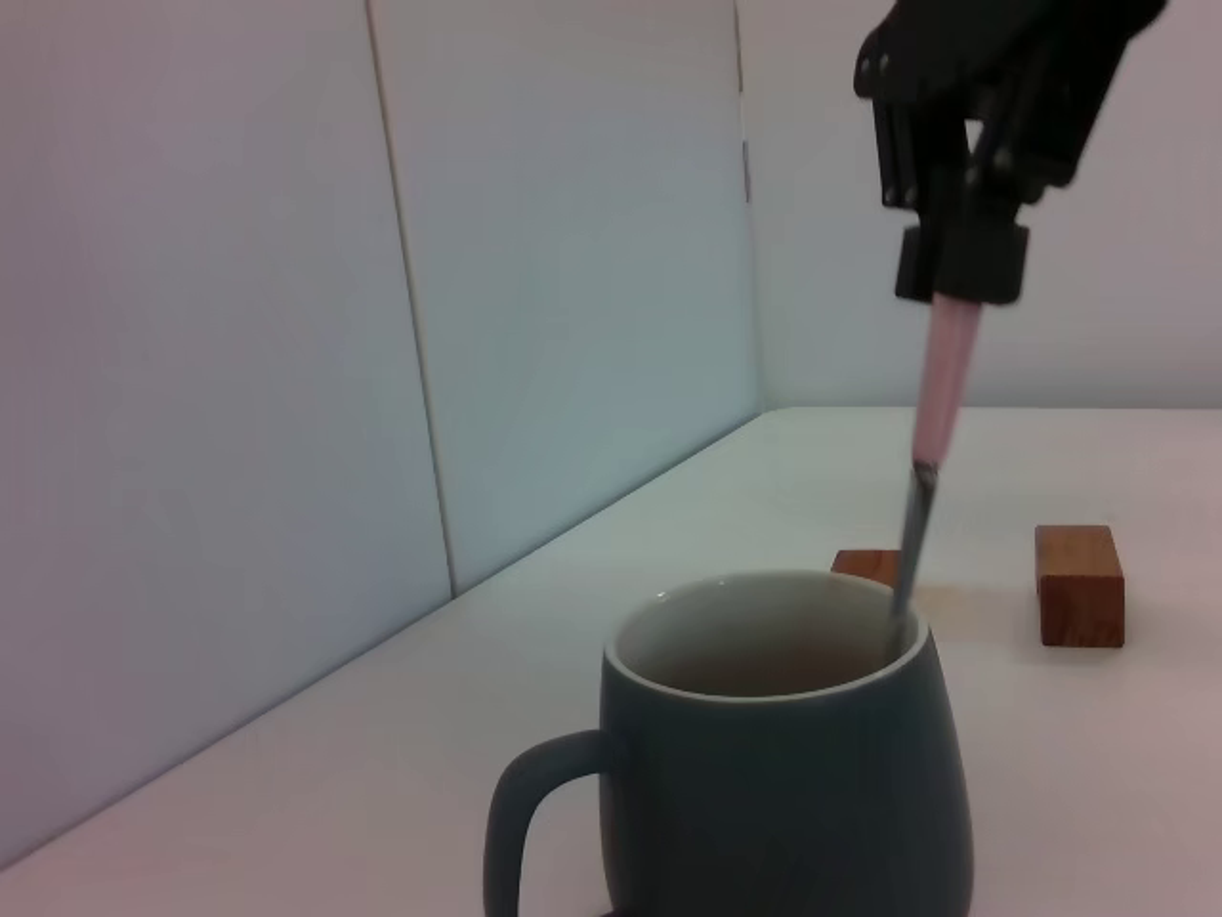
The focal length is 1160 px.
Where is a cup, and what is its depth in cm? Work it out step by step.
Position in the image: (778, 765)
Endpoints: (545, 744), (955, 744)
Size in the image = 955 - 545 = 410 px
Real size ≈ 9.6 cm
Depth = focal length × real size / size in the image = 1160 × 9.6 / 410 = 27.2 cm
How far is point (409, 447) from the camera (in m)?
0.543
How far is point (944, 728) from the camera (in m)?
0.273
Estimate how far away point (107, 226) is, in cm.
40.5
